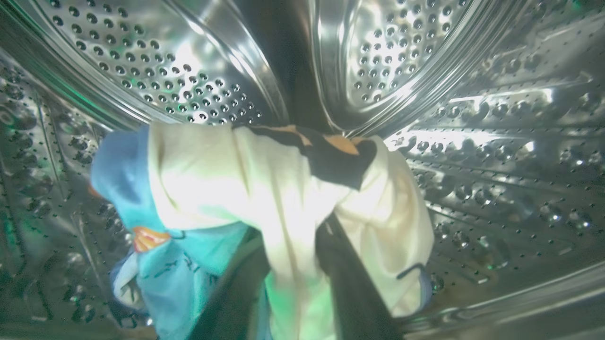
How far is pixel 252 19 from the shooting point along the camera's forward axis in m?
0.188

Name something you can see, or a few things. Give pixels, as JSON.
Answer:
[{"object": "perforated steel drum", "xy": [496, 165]}]

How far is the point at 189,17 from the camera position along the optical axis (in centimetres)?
18.2

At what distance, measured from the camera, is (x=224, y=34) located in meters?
0.198
